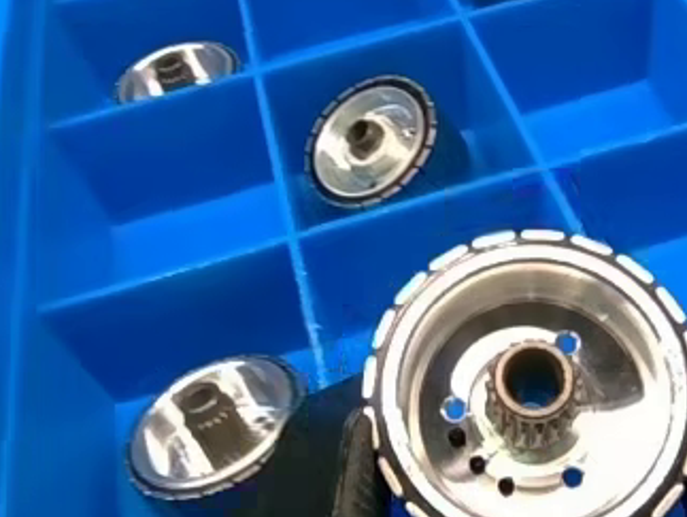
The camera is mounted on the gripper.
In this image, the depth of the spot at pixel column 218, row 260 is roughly 17.1 cm.
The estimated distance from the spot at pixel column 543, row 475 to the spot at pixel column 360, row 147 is 12.0 cm.
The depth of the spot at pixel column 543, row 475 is 9.0 cm.
